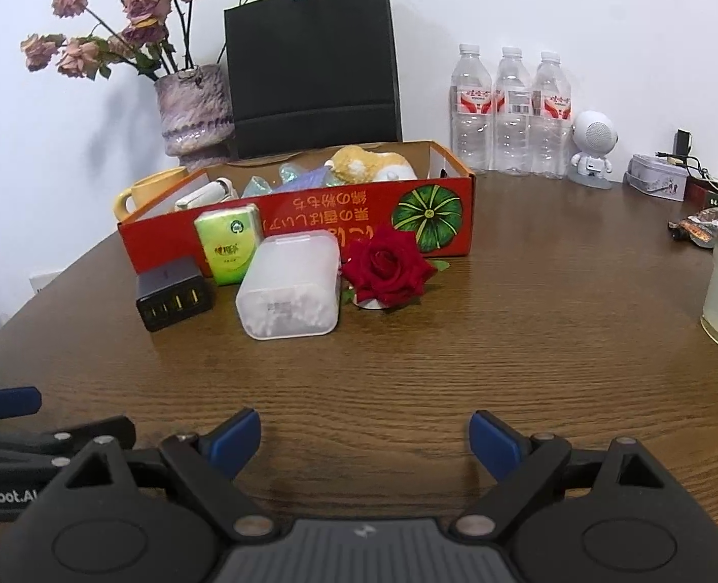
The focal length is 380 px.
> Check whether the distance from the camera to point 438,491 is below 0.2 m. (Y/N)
Y.
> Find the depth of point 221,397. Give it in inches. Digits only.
7.9
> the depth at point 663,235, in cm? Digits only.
35.6
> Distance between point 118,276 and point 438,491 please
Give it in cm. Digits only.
41.0
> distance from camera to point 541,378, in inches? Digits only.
7.4
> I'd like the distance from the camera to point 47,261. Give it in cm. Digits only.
88.2
